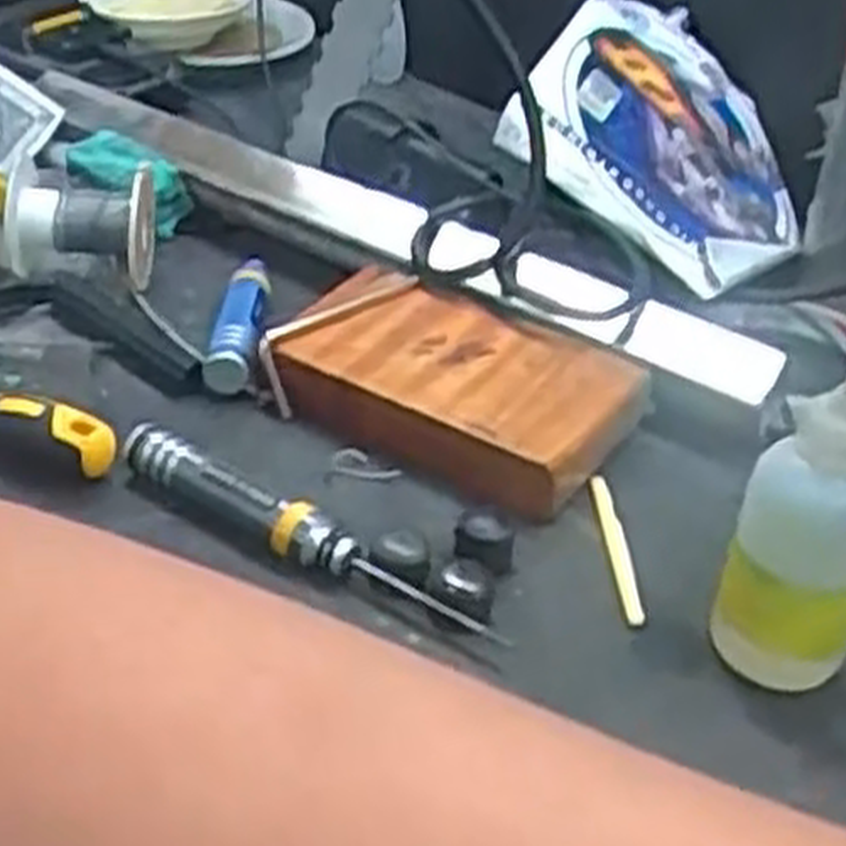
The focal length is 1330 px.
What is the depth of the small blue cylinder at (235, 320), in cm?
53.0
